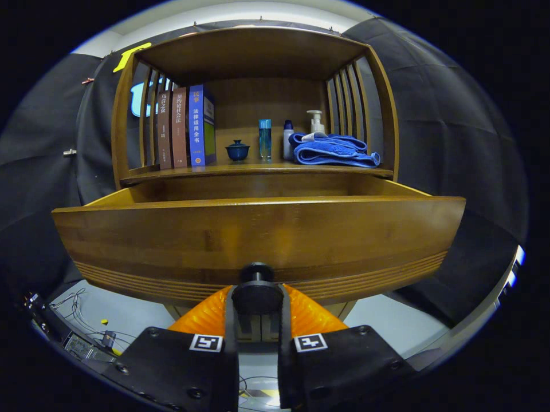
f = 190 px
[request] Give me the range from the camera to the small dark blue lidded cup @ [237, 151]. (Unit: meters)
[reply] 0.501 meters.
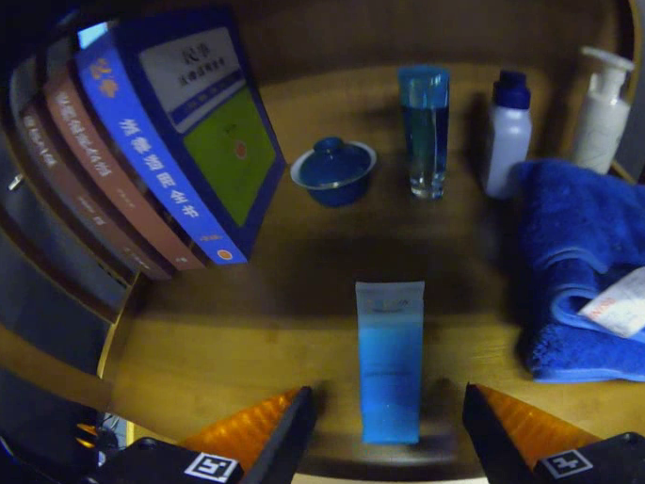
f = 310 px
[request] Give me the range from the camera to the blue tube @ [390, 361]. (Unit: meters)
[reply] 0.158 meters.
